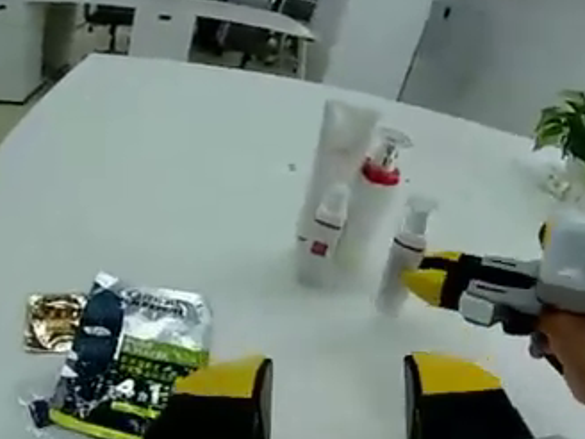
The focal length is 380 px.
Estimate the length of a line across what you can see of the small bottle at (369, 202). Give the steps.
Physical size ≈ 15.9 cm
Edge pixels: (349, 266), (394, 130)
Apparent size = √((394 - 349)² + (266 - 130)²) = 143 px
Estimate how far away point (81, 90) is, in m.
0.631
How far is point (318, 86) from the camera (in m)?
1.128
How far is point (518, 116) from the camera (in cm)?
261.6
